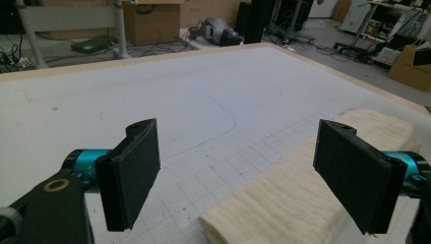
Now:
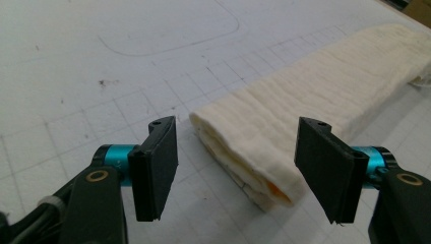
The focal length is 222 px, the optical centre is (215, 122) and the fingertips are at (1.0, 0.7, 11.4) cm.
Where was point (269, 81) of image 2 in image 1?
[264, 179]
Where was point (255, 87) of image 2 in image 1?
[251, 187]
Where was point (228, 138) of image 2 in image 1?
[230, 241]
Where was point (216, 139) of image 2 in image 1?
[220, 240]
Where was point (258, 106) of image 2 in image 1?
[254, 205]
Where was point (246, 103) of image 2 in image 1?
[244, 203]
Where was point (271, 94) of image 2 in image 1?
[265, 191]
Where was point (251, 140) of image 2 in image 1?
[250, 240]
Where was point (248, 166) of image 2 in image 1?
out of view
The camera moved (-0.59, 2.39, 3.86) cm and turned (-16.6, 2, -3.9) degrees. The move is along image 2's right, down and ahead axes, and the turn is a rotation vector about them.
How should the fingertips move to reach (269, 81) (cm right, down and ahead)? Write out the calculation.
Match in image 1: (264, 179)
Lens distortion: small
Corrected for the turn = (264, 179) rotated by (16.6, -2, 3.9) degrees = (253, 116)
Disparity in y = 116 − 81 = 35 px
Pixels from centre = 116 − 122 = -6 px
Depth = (focal length × move down − pixels from centre × move ahead) / disparity = (222 × 2.39 − (-6) × 3.86) / 35 = (530.58 − (-23.16)) / 35 = 553.74 / 35 = 15.8 cm
Right of the camera = (x − centre x) × depth / focal length = (269 − 215) × 15.8 / 222 = 3.8 cm
Down from the camera = (y − centre y) × depth / focal length = (81 − 122) × 15.8 / 222 = -2.9 cm
Offset = (right, down, depth) − fingertips = (3.8, -2.9, 15.8) − (1.0, 0.7, 11.4) = (2.8, -3.6, 4.4) cm
Would closing now pinch that exact spot? no
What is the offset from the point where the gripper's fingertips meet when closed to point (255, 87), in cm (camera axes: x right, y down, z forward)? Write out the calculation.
Match in image 1: (251, 187)
Lens distortion: small
Corrected for the turn = (251, 187) rotated by (16.6, -2, 3.9) degrees = (240, 123)
Disparity in y = 123 − 87 = 36 px
Pixels from centre = 123 − 122 = 1 px
Depth = (focal length × move down − pixels from centre × move ahead) / disparity = (222 × 2.39 − 1 × 3.86) / 36 = (530.58 − 3.86) / 36 = 526.72 / 36 = 14.6 cm
Right of the camera = (x − centre x) × depth / focal length = (255 − 215) × 14.6 / 222 = 2.6 cm
Down from the camera = (y − centre y) × depth / focal length = (87 − 122) × 14.6 / 222 = -2.3 cm
Offset = (right, down, depth) − fingertips = (2.6, -2.3, 14.6) − (1.0, 0.7, 11.4) = (1.6, -3.0, 3.2) cm
Would closing now pinch that exact spot? no
